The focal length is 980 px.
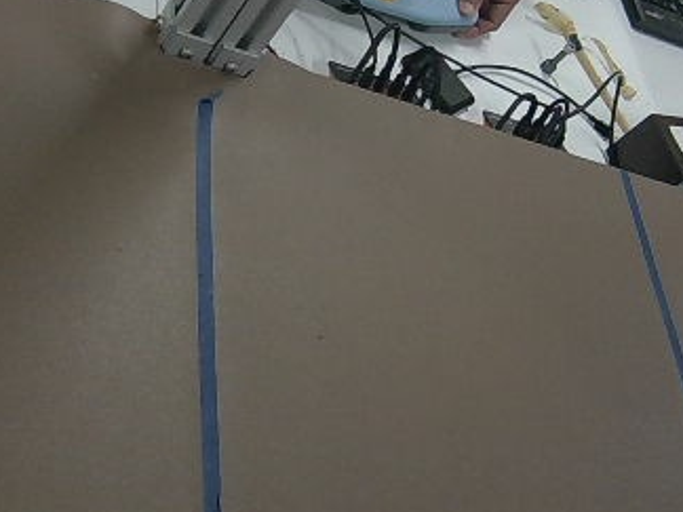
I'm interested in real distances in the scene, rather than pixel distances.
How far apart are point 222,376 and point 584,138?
0.626 metres

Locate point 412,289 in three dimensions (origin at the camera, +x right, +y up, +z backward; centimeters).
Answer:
(4.6, -2.2, -64.8)

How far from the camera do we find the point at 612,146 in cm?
104.2

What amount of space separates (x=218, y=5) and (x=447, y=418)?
292 millimetres

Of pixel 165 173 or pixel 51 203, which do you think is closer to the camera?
pixel 51 203

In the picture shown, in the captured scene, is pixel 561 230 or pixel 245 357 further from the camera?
pixel 561 230

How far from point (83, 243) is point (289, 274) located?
0.130 metres

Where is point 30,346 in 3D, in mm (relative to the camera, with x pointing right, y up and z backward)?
(-155, -45, -491)

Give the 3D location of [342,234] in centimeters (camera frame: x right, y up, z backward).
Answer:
(0.1, 1.4, -64.0)

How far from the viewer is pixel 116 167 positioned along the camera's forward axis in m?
0.570

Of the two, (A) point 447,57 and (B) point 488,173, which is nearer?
(B) point 488,173

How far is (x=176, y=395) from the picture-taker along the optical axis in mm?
521

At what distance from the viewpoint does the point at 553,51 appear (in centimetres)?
109.5

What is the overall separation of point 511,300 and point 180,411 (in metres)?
0.275

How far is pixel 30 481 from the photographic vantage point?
0.460m

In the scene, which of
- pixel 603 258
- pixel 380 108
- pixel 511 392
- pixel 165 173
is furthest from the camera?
pixel 603 258

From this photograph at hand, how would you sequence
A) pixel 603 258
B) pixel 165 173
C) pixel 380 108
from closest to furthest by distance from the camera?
pixel 165 173 → pixel 380 108 → pixel 603 258

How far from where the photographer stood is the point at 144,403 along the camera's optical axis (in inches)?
20.02

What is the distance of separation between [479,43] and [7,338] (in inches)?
26.72

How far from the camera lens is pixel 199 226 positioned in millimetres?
581

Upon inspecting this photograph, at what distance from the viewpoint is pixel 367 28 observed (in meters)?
0.922

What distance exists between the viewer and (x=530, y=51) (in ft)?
3.506

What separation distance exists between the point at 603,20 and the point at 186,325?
835 millimetres
